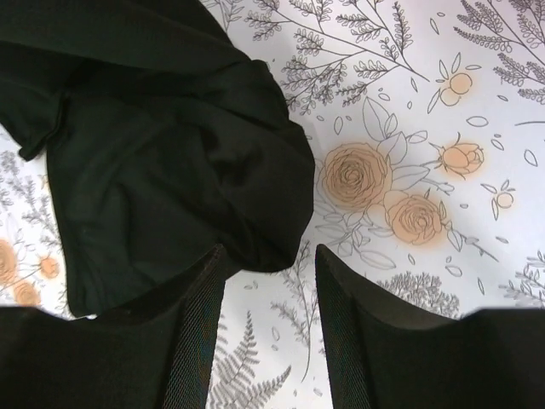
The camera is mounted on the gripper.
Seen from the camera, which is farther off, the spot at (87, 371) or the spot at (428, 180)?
The spot at (428, 180) is more distant.

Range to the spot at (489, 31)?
16.5 centimetres.

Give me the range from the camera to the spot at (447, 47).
I'd estimate 17.2 centimetres.

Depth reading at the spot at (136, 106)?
Close to 21.7 centimetres.

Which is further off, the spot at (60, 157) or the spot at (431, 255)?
The spot at (60, 157), I'd say.

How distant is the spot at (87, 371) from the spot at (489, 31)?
Close to 21.1 centimetres.

